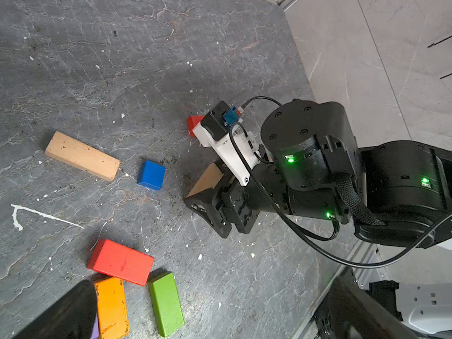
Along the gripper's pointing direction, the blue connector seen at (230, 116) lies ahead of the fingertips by 21.8 centimetres.
